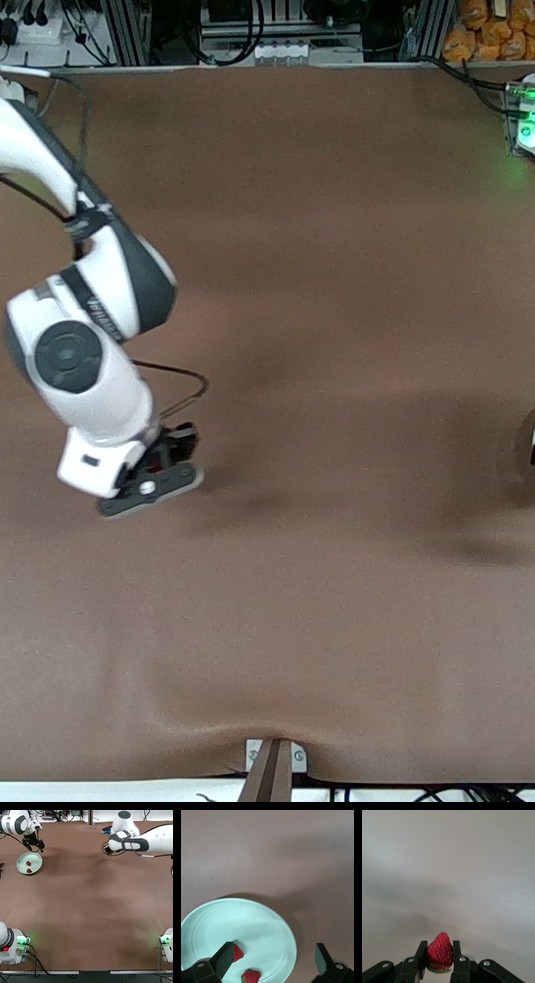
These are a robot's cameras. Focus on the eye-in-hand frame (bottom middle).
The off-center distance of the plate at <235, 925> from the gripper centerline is 0.07m to the left.
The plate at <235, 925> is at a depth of 0.24m.
